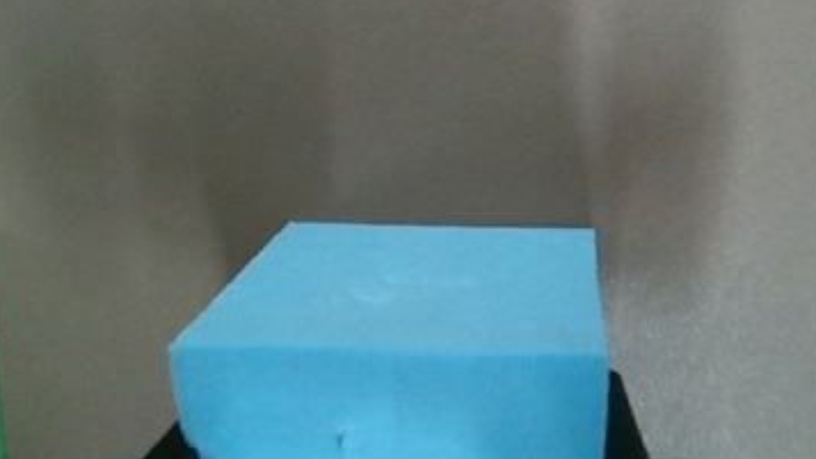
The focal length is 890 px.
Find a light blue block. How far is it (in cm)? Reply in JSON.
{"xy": [389, 387], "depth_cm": 12.1}
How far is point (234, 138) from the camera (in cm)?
17.5
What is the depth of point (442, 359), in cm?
11.9
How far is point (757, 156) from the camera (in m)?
0.168
